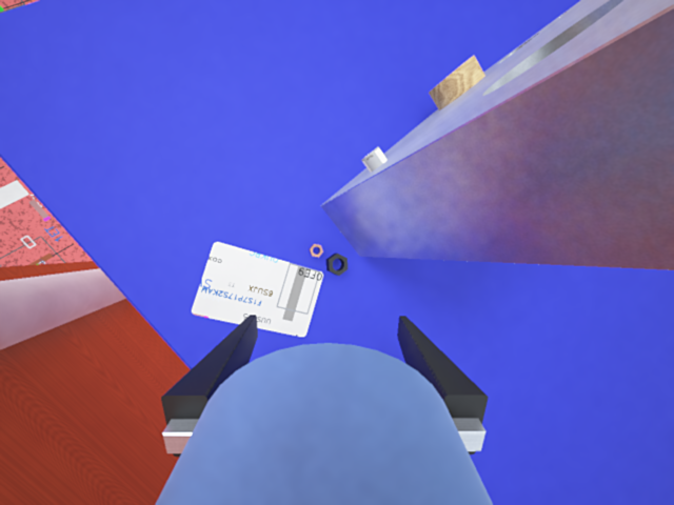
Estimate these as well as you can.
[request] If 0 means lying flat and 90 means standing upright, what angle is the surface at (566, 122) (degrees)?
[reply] 90 degrees
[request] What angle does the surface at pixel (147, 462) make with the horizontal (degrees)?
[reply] 90 degrees
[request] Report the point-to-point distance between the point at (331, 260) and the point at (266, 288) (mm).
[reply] 54 millimeters
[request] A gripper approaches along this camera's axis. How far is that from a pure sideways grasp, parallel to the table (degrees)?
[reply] 71 degrees
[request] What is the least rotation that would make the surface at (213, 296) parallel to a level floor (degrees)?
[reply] 0 degrees
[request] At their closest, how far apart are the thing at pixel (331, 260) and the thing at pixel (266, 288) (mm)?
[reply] 4 millimeters
